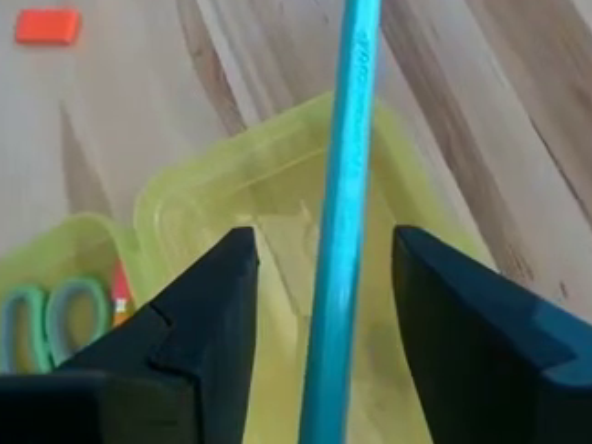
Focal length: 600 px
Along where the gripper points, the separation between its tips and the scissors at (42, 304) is 19.3cm.
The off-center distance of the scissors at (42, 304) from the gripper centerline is 14.7cm to the left.
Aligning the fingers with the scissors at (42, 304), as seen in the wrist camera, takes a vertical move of 14.8cm down.
